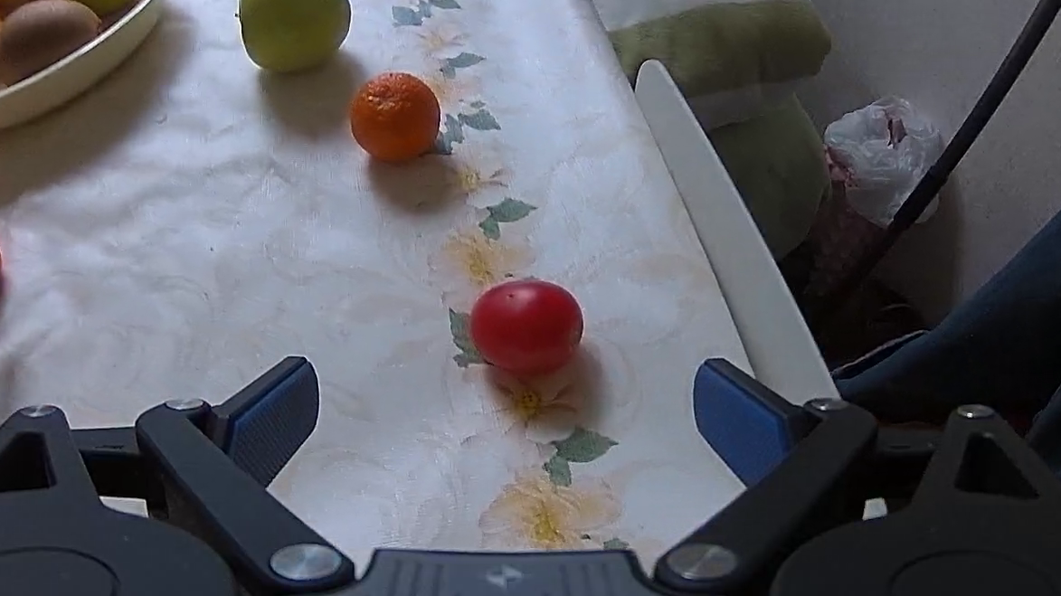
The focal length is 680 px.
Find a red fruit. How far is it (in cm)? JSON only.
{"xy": [525, 326], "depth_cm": 19.6}
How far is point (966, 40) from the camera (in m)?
0.57
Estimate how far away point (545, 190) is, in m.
0.26
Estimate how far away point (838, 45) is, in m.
0.80
